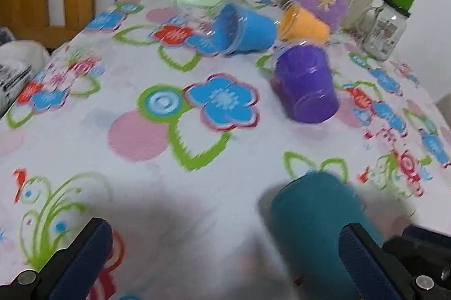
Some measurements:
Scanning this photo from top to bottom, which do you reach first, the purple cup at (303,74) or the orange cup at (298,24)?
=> the orange cup
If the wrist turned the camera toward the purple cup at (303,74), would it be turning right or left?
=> right
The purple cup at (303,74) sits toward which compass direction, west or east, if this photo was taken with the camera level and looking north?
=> east
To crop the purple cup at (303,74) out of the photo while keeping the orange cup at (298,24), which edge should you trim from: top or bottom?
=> bottom
